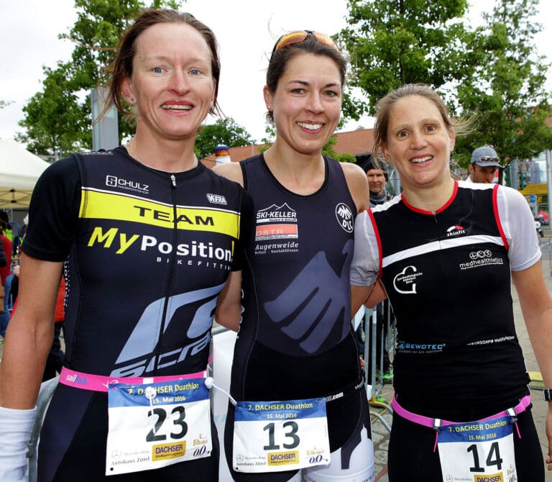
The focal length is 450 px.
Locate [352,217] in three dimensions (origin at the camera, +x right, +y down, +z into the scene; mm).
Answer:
(352, -107, 2080)

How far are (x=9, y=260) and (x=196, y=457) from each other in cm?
662

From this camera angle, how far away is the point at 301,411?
1.81m

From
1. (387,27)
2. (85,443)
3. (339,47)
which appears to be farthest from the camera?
(387,27)

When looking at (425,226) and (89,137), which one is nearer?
(425,226)

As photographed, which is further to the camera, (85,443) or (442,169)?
(442,169)

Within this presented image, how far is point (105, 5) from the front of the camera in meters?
12.6

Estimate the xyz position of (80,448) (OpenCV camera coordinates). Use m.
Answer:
(-0.59, 0.63, 1.37)

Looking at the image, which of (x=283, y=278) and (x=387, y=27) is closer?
(x=283, y=278)

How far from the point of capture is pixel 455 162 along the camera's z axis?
2.48 m

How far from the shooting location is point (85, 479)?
4.46ft

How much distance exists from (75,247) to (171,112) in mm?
578

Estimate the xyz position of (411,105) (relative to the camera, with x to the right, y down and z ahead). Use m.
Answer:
(0.59, -0.59, 1.98)

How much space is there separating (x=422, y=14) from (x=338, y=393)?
1313 centimetres

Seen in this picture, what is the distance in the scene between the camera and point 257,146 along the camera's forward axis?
44.5 metres

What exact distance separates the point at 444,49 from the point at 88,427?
1355cm

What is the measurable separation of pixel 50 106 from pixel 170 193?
46.2 ft

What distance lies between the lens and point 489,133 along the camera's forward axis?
654 inches

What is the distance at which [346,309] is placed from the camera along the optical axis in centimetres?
200

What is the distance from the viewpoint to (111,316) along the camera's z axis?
1436 millimetres

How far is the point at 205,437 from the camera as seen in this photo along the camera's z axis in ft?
5.06

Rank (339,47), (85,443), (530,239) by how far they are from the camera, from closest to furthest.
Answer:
(85,443)
(530,239)
(339,47)

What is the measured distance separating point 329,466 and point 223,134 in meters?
74.4
